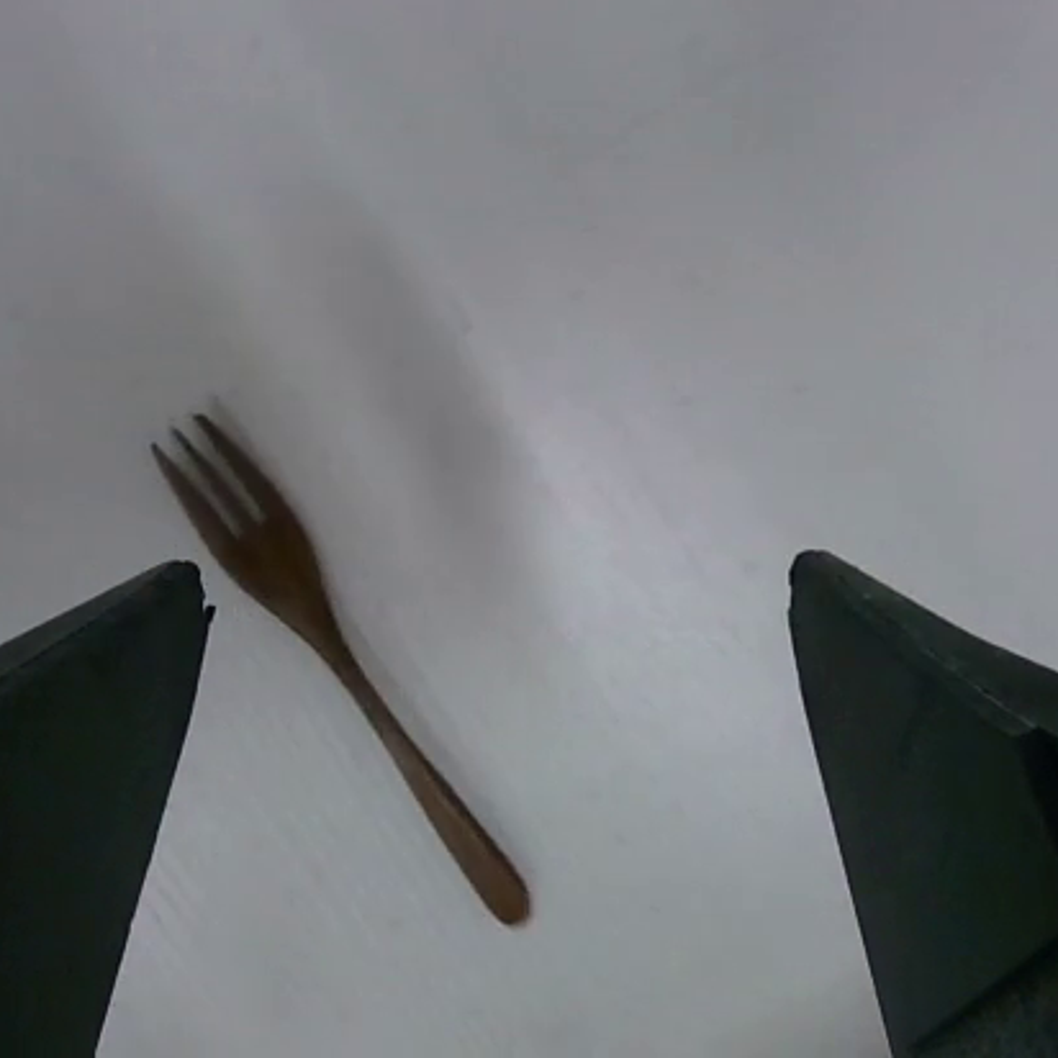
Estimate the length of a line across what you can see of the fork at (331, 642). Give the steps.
True span ≈ 17.0 cm
Edge pixels: (179, 429), (526, 915)
Span in pixels = sqrt((526 - 179)^2 + (915 - 429)^2) = 597 px
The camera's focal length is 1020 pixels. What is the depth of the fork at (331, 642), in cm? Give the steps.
Depth = focal length * true span / span in pixels = 1020 * 17.0 / 597 = 29.0 cm
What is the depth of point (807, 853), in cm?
30.8
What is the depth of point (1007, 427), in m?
0.312
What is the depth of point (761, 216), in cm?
29.7
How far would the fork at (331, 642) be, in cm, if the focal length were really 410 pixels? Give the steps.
Depth = focal length * true span / span in pixels = 410 * 17.0 / 597 = 11.7 cm
